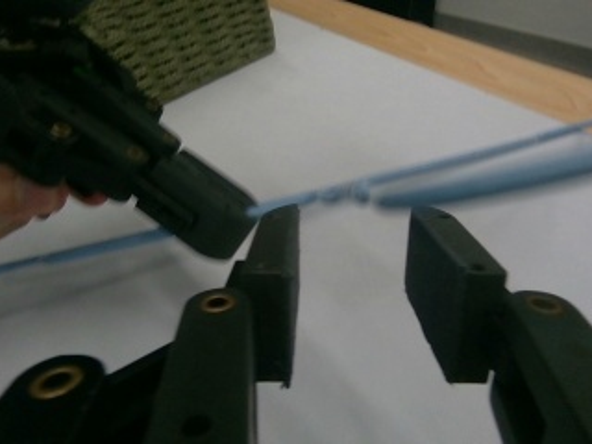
Input: Compute the norm of the vector from the surface at (459, 339) to the surface at (6, 248).
Output: 0.292 metres
Input: Report the depth value at the surface at (6, 248).
Output: 0.269 metres
Input: Please determine how far apart the surface at (106, 346) and the surface at (437, 237) are.
Output: 0.187 metres
Input: From the camera, how far is the surface at (459, 339)?
Output: 0.077 metres
Input: How far is the surface at (437, 237) from where the picture was taken?
Output: 0.086 metres
Input: Is the surface at (43, 222) in front of the surface at (398, 382), as seen from the camera? Yes or no?
Output: no
Input: Tell me the distance between the camera and the surface at (433, 126).
Output: 0.284 metres
